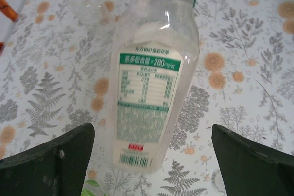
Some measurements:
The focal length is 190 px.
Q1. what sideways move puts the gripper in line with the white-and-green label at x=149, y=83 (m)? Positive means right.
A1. -0.002

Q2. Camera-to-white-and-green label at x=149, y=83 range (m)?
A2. 0.128

